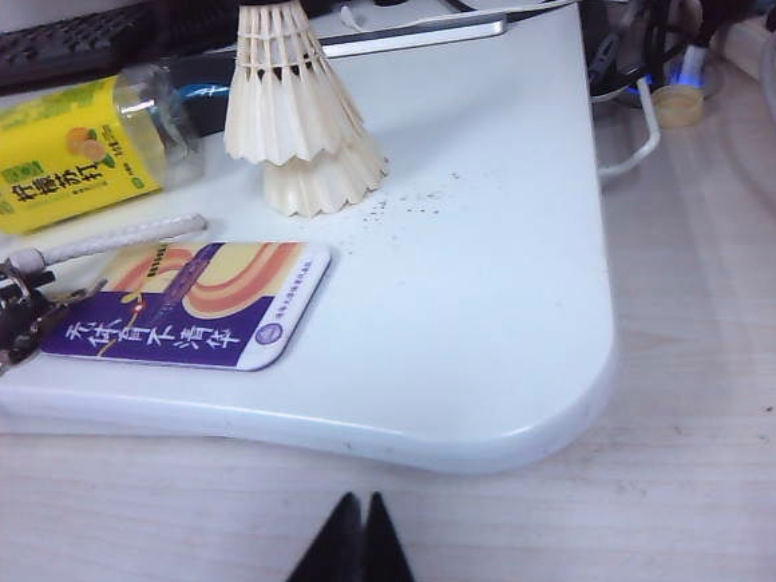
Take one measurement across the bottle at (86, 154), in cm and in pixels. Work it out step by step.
Actual span ≈ 6.1 cm
Edge pixels: (66, 90), (102, 206)
Span in pixels = √((102 - 66)² + (206 - 90)²) = 121 px
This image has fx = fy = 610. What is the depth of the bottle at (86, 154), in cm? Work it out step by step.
Distance from the camera = focal length × actual span / span in pixels = 610 × 6.1 / 121 = 30.8 cm
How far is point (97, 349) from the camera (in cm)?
24.0
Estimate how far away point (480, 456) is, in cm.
18.3
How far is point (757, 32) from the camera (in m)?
0.401
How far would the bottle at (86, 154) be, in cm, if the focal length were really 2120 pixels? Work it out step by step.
Distance from the camera = focal length × actual span / span in pixels = 2120 × 6.1 / 121 = 106.9 cm
